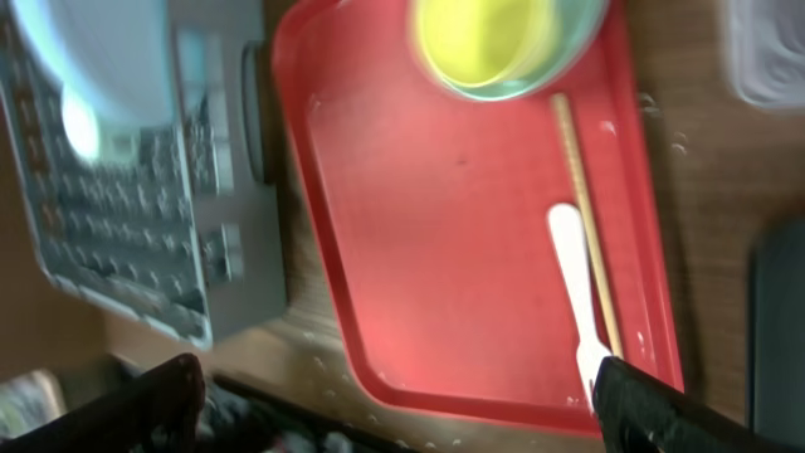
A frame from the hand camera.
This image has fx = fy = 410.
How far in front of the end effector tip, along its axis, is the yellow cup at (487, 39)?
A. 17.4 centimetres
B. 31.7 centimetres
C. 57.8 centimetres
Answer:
A
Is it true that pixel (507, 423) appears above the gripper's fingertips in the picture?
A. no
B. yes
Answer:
A
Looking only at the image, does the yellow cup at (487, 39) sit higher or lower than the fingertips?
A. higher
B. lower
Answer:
A
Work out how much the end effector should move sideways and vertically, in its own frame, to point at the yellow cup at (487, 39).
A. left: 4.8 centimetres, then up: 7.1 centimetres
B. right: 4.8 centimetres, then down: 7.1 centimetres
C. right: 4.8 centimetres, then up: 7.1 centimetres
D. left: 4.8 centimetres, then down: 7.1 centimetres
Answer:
C
